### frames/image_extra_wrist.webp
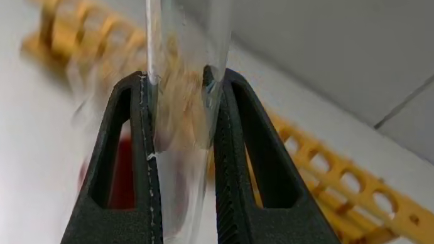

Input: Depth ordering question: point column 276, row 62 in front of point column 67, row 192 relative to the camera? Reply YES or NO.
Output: NO
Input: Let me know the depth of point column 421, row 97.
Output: 51.8 cm
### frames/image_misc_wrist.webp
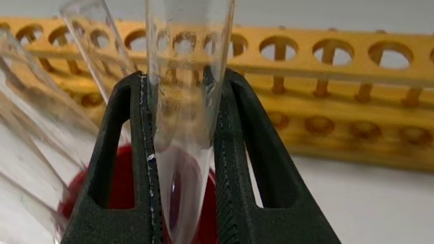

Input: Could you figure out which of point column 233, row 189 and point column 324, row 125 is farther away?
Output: point column 324, row 125
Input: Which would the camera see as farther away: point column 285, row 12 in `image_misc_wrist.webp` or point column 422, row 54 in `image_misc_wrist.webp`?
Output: point column 285, row 12 in `image_misc_wrist.webp`
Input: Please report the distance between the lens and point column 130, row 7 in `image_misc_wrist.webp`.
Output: 43.9 cm
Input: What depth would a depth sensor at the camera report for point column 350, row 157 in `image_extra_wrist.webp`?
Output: 51.6 cm
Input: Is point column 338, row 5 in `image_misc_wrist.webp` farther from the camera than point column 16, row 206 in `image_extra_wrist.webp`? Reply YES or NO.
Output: YES
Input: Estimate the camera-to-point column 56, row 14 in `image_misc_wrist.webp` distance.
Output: 44.6 cm
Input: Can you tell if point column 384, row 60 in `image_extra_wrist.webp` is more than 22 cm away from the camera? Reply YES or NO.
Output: YES
